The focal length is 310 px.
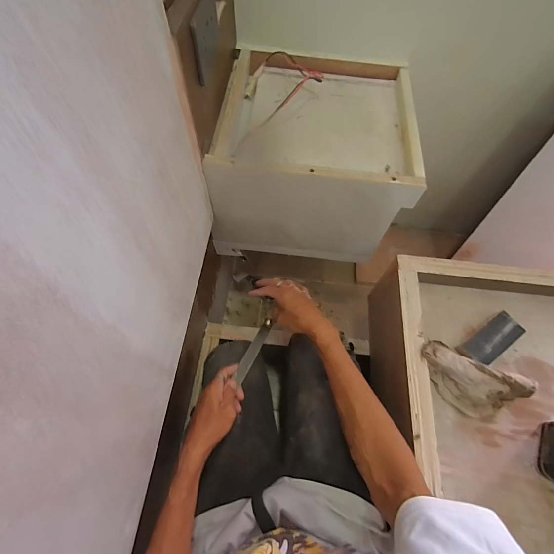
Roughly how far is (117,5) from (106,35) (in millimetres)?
32

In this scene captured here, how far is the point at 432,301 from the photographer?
591 mm

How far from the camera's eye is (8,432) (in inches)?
6.92

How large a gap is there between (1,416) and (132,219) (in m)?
0.18

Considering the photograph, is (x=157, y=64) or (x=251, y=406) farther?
(x=251, y=406)

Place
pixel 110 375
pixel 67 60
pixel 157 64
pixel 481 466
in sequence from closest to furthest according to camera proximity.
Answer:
pixel 67 60 < pixel 110 375 < pixel 157 64 < pixel 481 466

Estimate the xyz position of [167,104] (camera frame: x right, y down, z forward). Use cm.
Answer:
(-12.3, -19.3, 34.5)

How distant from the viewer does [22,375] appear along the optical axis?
0.18 m

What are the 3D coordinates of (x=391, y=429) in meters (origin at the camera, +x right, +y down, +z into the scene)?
(0.161, 0.214, 0.433)

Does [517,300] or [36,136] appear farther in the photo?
[517,300]

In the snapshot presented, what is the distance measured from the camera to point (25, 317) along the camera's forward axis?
0.592ft

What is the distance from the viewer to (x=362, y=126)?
622 millimetres

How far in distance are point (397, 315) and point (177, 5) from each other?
0.55 m

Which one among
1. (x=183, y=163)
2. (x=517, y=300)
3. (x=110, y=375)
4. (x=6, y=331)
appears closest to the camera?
(x=6, y=331)

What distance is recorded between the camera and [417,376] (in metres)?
0.49

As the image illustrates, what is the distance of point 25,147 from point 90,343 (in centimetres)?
14.6

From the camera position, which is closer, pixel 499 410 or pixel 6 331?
pixel 6 331

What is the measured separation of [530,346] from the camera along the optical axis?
0.56 metres

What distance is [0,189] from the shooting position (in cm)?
15.5

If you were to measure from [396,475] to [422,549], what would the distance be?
122mm

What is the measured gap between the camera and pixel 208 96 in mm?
486

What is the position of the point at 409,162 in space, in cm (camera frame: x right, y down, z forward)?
(22.8, -19.9, 53.4)

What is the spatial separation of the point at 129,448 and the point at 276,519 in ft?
0.82
